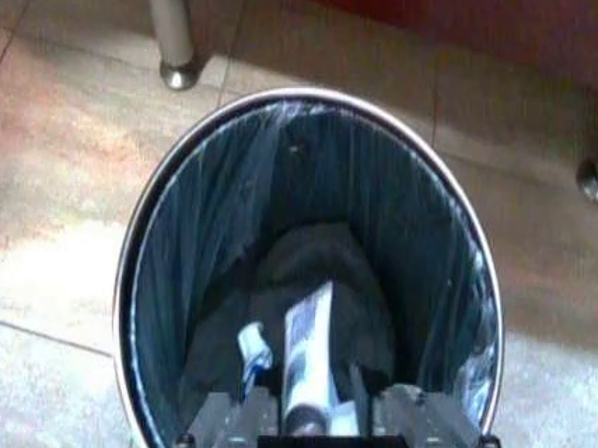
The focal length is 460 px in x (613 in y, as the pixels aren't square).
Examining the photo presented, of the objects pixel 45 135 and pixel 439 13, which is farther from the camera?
pixel 45 135

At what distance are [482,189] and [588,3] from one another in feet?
0.846

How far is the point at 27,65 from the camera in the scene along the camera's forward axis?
2.110 feet

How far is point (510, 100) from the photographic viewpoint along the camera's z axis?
704 millimetres

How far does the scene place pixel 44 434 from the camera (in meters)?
0.482

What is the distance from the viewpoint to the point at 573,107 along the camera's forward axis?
28.03 inches

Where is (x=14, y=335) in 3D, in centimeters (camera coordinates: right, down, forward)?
(-32.6, 9.6, 51.5)

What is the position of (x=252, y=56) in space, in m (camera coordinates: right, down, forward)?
(-0.069, -0.187, 0.685)

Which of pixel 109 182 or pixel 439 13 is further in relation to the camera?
pixel 109 182

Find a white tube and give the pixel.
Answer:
(307, 339)

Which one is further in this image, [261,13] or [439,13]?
[261,13]

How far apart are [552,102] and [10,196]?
30.72 inches

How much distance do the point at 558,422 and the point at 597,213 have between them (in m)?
0.248

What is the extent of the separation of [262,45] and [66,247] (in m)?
0.348

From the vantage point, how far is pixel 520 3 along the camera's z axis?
0.427 m

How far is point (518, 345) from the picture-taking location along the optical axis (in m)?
0.569

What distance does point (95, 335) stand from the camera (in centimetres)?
52.4

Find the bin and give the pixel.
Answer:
[210,214]

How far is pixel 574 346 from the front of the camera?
0.575 m
